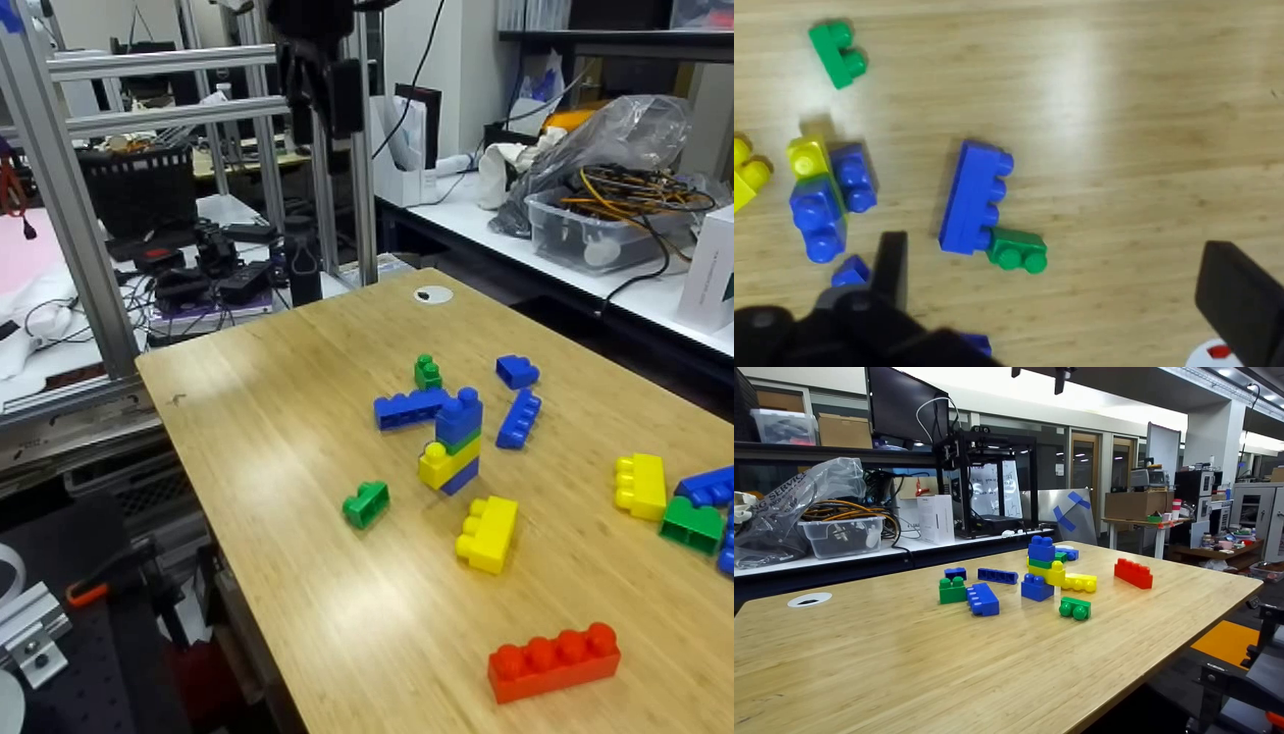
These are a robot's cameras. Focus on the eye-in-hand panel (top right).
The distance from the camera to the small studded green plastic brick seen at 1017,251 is 61.3 cm.
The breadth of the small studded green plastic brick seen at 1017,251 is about 6.3 cm.
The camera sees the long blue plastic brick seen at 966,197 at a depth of 60.0 cm.
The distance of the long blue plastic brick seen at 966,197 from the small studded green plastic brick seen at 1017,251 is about 8.6 cm.
